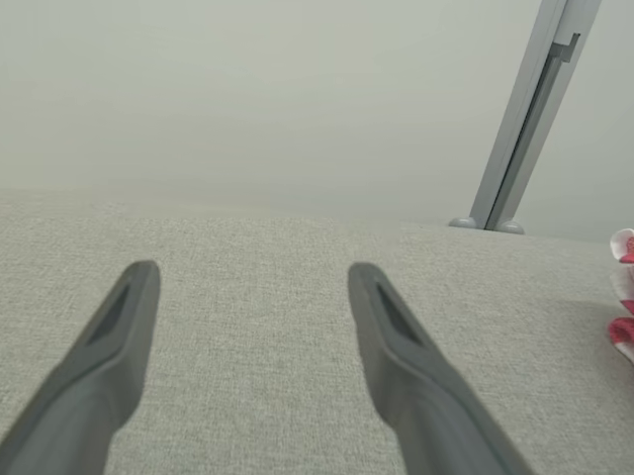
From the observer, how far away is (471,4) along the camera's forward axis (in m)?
0.611

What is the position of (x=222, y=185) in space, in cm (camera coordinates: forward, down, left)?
(72.5, -7.8, 14.0)

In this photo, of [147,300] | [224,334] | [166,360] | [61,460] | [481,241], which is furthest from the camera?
[481,241]

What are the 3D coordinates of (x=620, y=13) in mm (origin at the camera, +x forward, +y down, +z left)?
(623, -270, -363)

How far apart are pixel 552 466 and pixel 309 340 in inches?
4.98

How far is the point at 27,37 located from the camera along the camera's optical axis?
0.618 metres

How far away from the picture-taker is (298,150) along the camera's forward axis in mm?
699

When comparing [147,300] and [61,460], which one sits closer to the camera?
[61,460]

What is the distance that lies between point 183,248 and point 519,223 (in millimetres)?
574

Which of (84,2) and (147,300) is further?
(84,2)

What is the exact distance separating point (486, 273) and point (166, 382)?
24.0 cm

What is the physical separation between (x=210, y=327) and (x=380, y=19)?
490mm

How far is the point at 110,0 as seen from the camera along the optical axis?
1.964ft

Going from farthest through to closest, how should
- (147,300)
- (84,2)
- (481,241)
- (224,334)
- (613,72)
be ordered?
(613,72) → (84,2) → (481,241) → (224,334) → (147,300)

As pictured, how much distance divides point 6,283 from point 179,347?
0.125 meters

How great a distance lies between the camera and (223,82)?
0.651 metres

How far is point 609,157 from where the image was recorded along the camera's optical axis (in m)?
0.714

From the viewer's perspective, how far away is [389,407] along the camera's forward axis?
0.268 feet

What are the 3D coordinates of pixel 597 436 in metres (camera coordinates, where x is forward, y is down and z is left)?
(0.243, 0.094, -0.132)

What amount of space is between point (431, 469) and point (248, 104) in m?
0.644

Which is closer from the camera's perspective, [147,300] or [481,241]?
[147,300]

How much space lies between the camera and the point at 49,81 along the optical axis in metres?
0.646

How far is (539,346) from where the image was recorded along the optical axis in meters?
0.296
